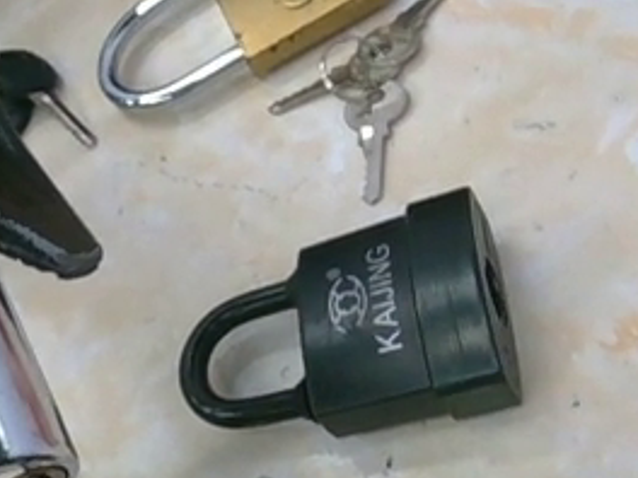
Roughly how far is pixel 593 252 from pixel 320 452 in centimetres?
8.6

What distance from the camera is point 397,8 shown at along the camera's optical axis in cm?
36.3

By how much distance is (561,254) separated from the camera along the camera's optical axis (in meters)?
0.294

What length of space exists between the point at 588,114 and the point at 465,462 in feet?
0.344

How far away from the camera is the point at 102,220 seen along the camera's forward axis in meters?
0.358

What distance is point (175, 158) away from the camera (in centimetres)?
36.2

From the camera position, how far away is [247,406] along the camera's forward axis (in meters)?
0.282

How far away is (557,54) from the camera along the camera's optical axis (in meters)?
0.331

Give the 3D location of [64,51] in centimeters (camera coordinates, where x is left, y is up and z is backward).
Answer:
(10.1, 7.5, -41.6)

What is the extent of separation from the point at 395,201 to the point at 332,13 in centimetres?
7.2

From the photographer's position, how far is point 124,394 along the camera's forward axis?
31.4 centimetres

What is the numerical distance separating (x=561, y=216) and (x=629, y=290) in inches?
1.14

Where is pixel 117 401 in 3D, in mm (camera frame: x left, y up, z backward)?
(61, -49, -314)

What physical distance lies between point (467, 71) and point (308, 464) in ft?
0.429

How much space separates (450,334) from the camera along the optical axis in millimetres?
259

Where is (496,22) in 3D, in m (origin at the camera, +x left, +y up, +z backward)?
(-0.050, 0.063, -0.345)

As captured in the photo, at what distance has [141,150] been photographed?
1.212ft
